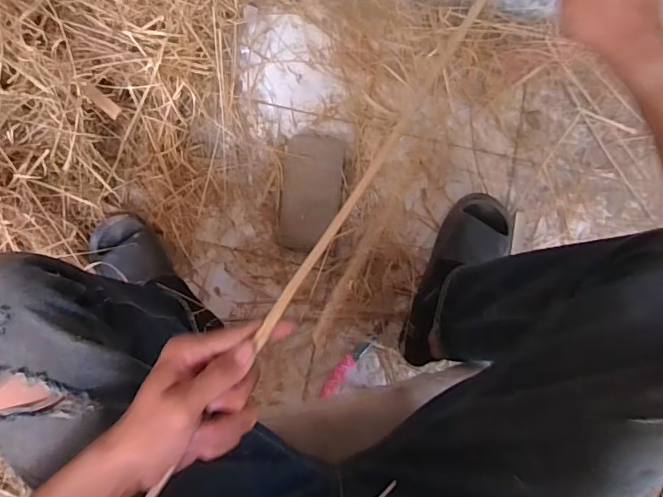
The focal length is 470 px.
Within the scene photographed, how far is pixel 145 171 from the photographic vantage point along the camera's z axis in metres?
0.860

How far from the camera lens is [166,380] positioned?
33.8 centimetres

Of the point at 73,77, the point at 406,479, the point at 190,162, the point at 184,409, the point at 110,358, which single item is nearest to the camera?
the point at 184,409

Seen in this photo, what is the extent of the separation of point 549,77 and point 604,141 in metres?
0.159

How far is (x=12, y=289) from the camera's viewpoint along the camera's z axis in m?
0.375

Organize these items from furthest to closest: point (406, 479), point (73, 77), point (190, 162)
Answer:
point (190, 162)
point (73, 77)
point (406, 479)

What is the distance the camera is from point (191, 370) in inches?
13.83

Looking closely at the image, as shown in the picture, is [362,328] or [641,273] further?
[362,328]

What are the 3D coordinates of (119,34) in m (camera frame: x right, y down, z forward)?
(-0.362, -0.364, 0.738)

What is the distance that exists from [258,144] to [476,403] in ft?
2.024

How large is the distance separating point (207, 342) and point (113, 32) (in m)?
0.641

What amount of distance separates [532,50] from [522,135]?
16.8 centimetres

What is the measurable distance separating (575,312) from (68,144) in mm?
733

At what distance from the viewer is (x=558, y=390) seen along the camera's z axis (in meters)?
0.443

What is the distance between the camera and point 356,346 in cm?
88.5

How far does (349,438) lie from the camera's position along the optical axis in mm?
619

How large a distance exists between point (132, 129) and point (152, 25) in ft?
0.632

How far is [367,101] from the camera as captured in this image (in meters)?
0.914

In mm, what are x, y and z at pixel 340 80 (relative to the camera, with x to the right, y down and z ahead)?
(15, -339, 922)

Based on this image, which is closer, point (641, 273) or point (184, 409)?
point (184, 409)

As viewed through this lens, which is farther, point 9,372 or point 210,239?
point 210,239

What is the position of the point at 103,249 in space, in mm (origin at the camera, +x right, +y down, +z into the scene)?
(-405, 2, 802)

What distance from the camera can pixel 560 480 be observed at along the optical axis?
0.444 metres
